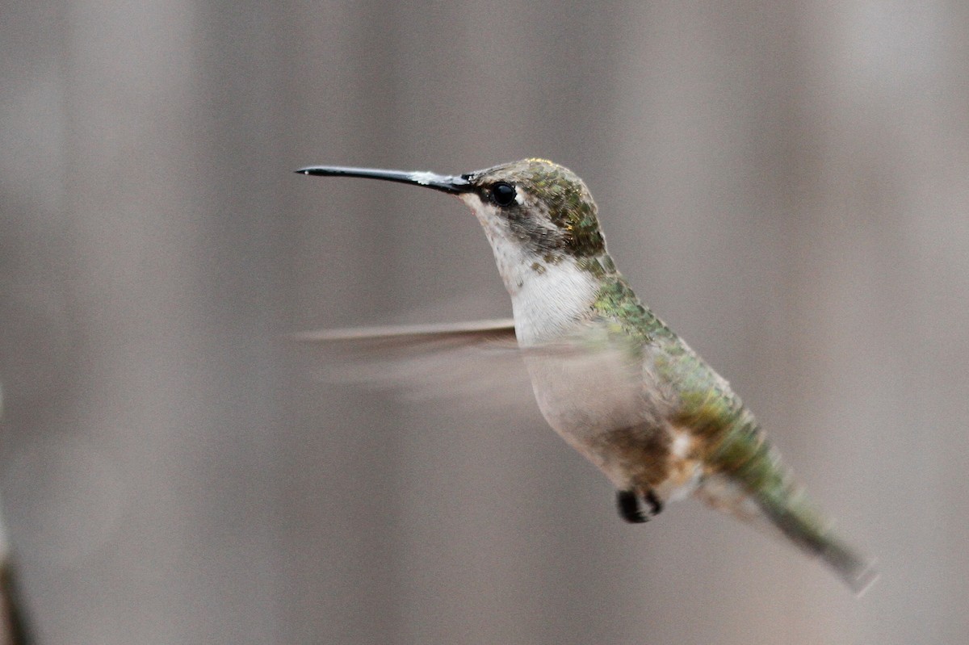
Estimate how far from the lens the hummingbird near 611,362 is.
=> It's roughly 16.1 centimeters from the lens.
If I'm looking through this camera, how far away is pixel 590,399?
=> About 16.1 centimeters from the camera.
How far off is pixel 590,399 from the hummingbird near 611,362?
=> Around 0.5 centimeters.
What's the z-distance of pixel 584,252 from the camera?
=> About 17.3 centimeters.
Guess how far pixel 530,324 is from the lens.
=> Estimated at 16.1 centimeters.
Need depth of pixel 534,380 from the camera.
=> The camera is 15.8 centimeters from pixel 534,380.
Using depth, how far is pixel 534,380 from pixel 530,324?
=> About 0.7 centimeters apart.
